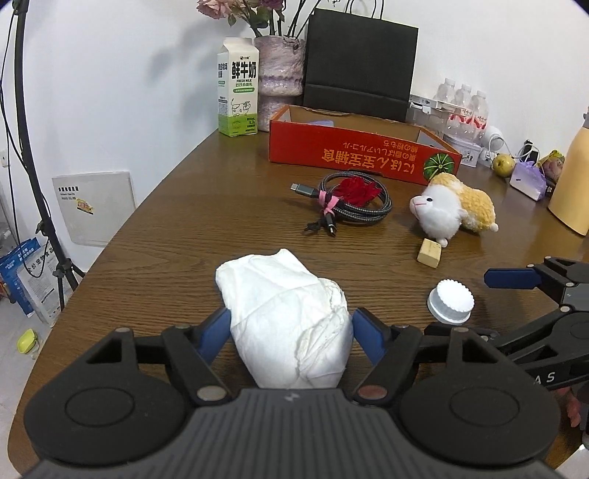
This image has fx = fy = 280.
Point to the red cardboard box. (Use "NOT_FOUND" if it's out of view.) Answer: (363,155)
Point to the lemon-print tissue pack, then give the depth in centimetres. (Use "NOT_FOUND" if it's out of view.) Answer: NOT_FOUND
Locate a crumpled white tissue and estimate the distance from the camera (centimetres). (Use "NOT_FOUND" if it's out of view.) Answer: (287,316), 13.9 cm
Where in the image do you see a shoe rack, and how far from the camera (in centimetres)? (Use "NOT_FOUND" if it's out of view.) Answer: NOT_FOUND
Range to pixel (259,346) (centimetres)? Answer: 13.1
